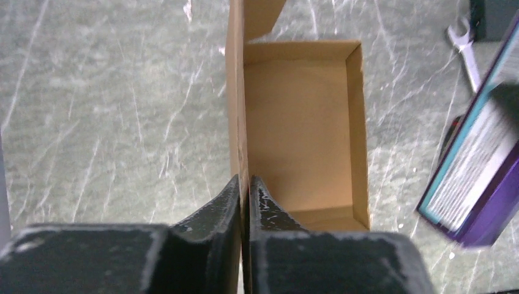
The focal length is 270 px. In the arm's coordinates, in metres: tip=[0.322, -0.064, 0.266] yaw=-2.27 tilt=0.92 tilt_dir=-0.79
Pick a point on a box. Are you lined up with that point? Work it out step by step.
Box: at (296, 94)
Spot straight below the gripper: (235, 164)
Offset right in the picture ~ 0.094 m
Offset up in the picture ~ 0.109 m
Picture right, in the arm's axes = (cos(yaw), sin(yaw)) = (cos(-2.27), sin(-2.27)) = (-0.644, -0.765)
Picture up, in the arm's axes = (-sin(yaw), cos(yaw)) = (0.765, -0.644)
Move = offset right * picture right + offset up * picture up = 0.094 * (-0.644, -0.765) + 0.109 * (0.765, -0.644) = (0.023, -0.142) m
New position = tip + move = (0.322, -0.064) + (0.023, -0.142) = (0.345, -0.206) m
Distance to move = sqrt(0.023**2 + (-0.142)**2) = 0.144 m
Lined up (within 0.02 m)? 0.144 >= 0.02, so no
